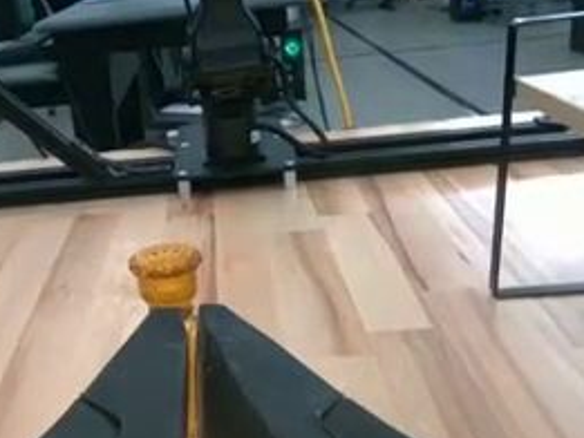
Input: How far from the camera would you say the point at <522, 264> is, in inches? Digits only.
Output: 22.4
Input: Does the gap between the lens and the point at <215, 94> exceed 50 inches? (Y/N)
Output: N.
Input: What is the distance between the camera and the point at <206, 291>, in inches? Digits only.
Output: 21.4
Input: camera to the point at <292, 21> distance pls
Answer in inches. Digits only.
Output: 48.3
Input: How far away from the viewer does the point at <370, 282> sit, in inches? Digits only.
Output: 21.6
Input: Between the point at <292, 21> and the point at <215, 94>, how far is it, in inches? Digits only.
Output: 21.3
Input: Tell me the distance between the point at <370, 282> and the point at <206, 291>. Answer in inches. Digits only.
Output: 4.6
